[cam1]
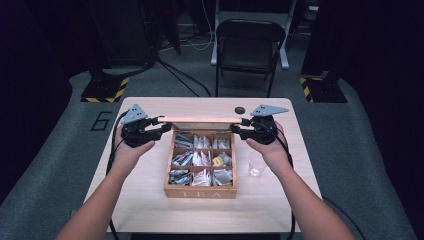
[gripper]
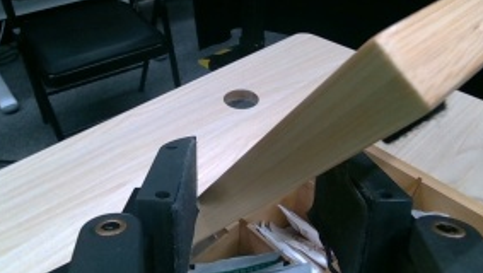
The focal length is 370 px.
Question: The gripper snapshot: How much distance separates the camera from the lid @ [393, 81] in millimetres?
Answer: 52

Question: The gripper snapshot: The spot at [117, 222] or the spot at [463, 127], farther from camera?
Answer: spot at [463, 127]

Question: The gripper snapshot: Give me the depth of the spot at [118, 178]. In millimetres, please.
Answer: 402

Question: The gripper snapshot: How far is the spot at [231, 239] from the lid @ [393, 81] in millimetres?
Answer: 233

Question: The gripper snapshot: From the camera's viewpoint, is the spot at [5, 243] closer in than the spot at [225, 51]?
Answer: yes

